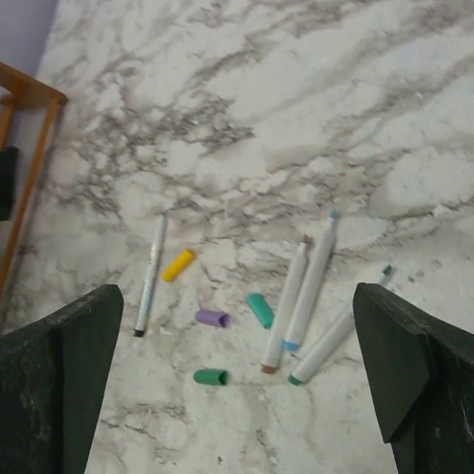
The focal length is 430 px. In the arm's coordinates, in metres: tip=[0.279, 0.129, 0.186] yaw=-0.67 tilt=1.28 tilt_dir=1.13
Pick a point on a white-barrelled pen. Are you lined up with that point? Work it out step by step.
White-barrelled pen: at (271, 360)
Going straight down, the gripper lands at: (405, 334)
Offset right in the image ≈ -0.103 m
Offset up in the image ≈ -0.013 m
Image right, in the arm's axes = (cos(yaw), sin(yaw)) = (cos(-0.67), sin(-0.67)) = (0.784, -0.621)
Image up, in the arm's axes = (-sin(yaw), cos(yaw)) = (0.621, 0.784)
Move = offset right * image right + offset up * image up = -0.103 * (0.784, -0.621) + (-0.013) * (0.621, 0.784) = (-0.089, 0.054) m
Target = tip + move = (0.279, 0.129) + (-0.089, 0.054) = (0.190, 0.183) m
Length of the move = sqrt((-0.089)^2 + 0.054^2) = 0.104 m
Lined up (within 0.02 m)? 0.104 >= 0.02, so no
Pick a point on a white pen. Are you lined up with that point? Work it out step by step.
White pen: at (151, 274)
Going straight down, the gripper lands at: (405, 334)
Offset right in the image ≈ -0.250 m
Offset up in the image ≈ 0.079 m
Image right, in the arm's axes = (cos(yaw), sin(yaw)) = (cos(-0.67), sin(-0.67)) = (0.784, -0.621)
Image up, in the arm's axes = (-sin(yaw), cos(yaw)) = (0.621, 0.784)
Move = offset right * image right + offset up * image up = -0.250 * (0.784, -0.621) + 0.079 * (0.621, 0.784) = (-0.147, 0.217) m
Target = tip + move = (0.279, 0.129) + (-0.147, 0.217) = (0.132, 0.346) m
Length of the move = sqrt((-0.147)^2 + 0.217^2) = 0.262 m
Lined up (within 0.02 m)? 0.262 >= 0.02, so no
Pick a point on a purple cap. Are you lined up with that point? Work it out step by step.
Purple cap: at (215, 318)
Going straight down, the gripper lands at: (405, 334)
Offset right in the image ≈ -0.159 m
Offset up in the image ≈ 0.025 m
Image right, in the arm's axes = (cos(yaw), sin(yaw)) = (cos(-0.67), sin(-0.67)) = (0.784, -0.621)
Image up, in the arm's axes = (-sin(yaw), cos(yaw)) = (0.621, 0.784)
Move = offset right * image right + offset up * image up = -0.159 * (0.784, -0.621) + 0.025 * (0.621, 0.784) = (-0.109, 0.118) m
Target = tip + move = (0.279, 0.129) + (-0.109, 0.118) = (0.170, 0.247) m
Length of the move = sqrt((-0.109)^2 + 0.118^2) = 0.161 m
Lined up (within 0.02 m)? 0.161 >= 0.02, so no
